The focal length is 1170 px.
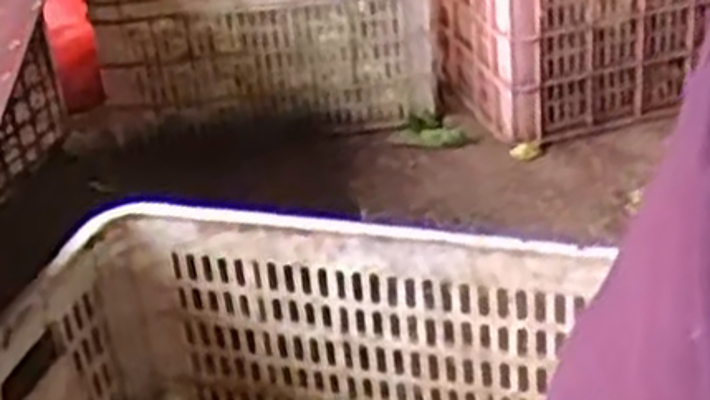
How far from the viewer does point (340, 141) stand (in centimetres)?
167.3

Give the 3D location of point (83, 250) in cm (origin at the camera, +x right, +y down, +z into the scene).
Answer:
(-23.4, 4.3, 100.8)

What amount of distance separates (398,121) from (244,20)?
10.54 inches

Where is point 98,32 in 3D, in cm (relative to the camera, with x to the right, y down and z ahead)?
(-34.3, -22.5, 155.4)

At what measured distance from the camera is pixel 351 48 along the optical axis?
64.52 inches

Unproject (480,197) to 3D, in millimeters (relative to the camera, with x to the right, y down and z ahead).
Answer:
(168, -3, 1561)

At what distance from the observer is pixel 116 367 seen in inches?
42.49

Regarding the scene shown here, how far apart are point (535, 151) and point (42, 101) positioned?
0.70 m

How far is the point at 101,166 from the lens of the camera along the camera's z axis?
163.6 cm

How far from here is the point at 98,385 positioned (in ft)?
3.50

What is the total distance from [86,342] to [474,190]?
26.69 inches

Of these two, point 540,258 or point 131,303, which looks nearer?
point 540,258

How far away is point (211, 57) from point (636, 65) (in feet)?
1.95

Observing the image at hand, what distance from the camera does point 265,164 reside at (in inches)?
65.56

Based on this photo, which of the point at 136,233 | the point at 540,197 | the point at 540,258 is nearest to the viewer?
the point at 540,258

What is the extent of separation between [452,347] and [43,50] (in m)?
0.93

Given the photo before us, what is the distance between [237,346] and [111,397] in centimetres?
12.4

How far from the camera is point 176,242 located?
41.35 inches

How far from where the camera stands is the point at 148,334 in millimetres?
1110

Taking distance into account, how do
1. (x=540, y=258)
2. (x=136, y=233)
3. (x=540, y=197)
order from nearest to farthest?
(x=540, y=258), (x=136, y=233), (x=540, y=197)

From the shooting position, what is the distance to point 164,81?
1.66m

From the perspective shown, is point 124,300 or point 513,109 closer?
point 124,300

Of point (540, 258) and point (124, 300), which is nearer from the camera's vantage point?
point (540, 258)
